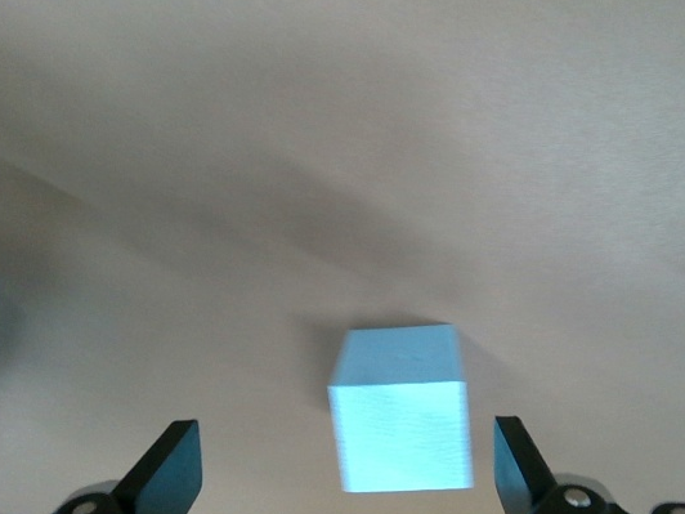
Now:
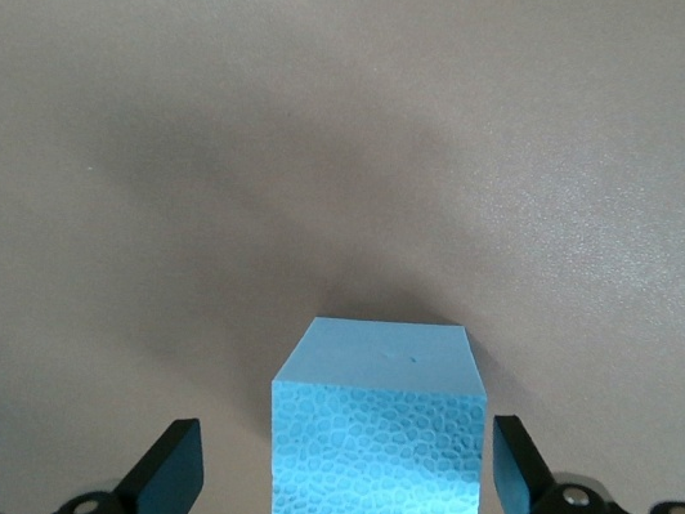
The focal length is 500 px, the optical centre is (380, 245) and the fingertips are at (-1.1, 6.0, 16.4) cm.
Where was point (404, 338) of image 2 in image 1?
[410, 340]
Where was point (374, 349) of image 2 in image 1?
[390, 353]
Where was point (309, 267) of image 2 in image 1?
[340, 296]
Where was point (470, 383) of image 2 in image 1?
[457, 373]
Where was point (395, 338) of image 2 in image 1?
[404, 341]
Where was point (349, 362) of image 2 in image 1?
[375, 366]
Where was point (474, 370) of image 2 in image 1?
[459, 362]
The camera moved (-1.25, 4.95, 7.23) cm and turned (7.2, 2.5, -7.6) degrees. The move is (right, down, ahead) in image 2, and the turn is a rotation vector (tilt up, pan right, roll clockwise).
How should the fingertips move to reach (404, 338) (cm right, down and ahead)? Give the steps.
Same point in image 1: (410, 340)
Lens distortion: small
With the camera's turn undone = (410, 340) rotated by (-7.2, -2.5, 7.6) degrees = (371, 409)
Shift in y = 409 − 338 = 71 px
Pixels from centre = 409 − 245 = 164 px
Depth = (focal length × move down − pixels from centre × move ahead) ÷ shift = (500 × 4.95 − 164 × 7.23) ÷ 71 = (2475 − 1185.72) ÷ 71 = 1289.28 ÷ 71 = 18.2 cm
Right of the camera = (x − centre x) × depth ÷ focal length = (404 − 380) × 18.2 ÷ 500 = 0.9 cm
Down from the camera = (y − centre y) × depth ÷ focal length = (338 − 245) × 18.2 ÷ 500 = 3.4 cm
Offset = (right, down, depth) − fingertips = (0.9, 3.4, 18.2) − (-1.1, 6.0, 16.4) = (2.0, -2.6, 1.8) cm
Between the fingers? no
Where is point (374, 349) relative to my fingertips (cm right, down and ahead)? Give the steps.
Same point in image 1: (390, 353)
Lens distortion: small
With the camera's turn undone = (390, 353) rotated by (-7.2, -2.5, 7.6) degrees = (349, 420)
Shift in y = 420 − 349 = 71 px
Pixels from centre = 420 − 245 = 175 px
Depth = (focal length × move down − pixels from centre × move ahead) ÷ shift = (500 × 4.95 − 175 × 7.23) ÷ 71 = (2475 − 1265.25) ÷ 71 = 1209.75 ÷ 71 = 17.0 cm
Right of the camera = (x − centre x) × depth ÷ focal length = (374 − 380) × 17.0 ÷ 500 = -0.2 cm
Down from the camera = (y − centre y) × depth ÷ focal length = (349 − 245) × 17.0 ÷ 500 = 3.5 cm
Offset = (right, down, depth) − fingertips = (-0.2, 3.5, 17.0) − (-1.1, 6.0, 16.4) = (0.9, -2.5, 0.6) cm
Between the fingers? no
